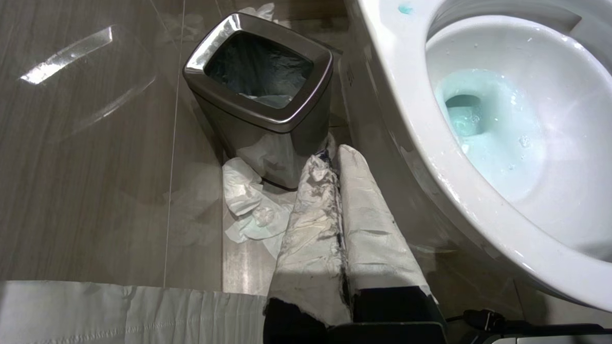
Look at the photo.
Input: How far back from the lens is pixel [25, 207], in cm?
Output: Around 22.7 cm.
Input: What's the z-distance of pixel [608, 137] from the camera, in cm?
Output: Around 46.3 cm.
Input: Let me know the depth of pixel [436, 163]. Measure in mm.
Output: Around 350 mm.
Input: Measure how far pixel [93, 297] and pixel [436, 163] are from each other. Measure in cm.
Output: Around 31.4 cm.
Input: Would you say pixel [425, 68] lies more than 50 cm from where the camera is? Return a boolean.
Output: False
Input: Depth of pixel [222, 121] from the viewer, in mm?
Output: Around 603 mm.
